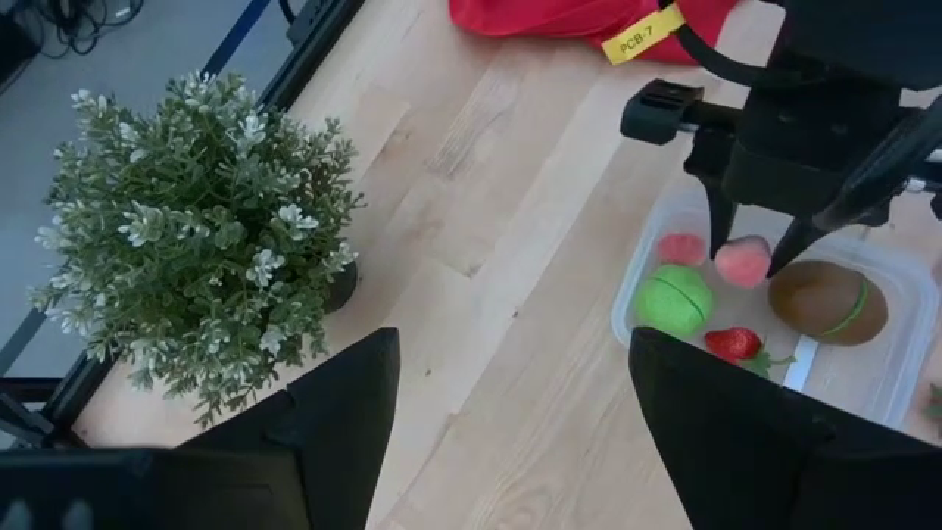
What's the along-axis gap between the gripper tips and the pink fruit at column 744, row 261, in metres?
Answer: 0.190 metres
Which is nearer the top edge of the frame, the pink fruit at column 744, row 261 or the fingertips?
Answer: the pink fruit at column 744, row 261
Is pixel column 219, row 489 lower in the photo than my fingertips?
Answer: yes
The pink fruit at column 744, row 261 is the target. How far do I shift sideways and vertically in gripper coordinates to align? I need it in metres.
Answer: 0.161 metres right, then 0.042 metres down
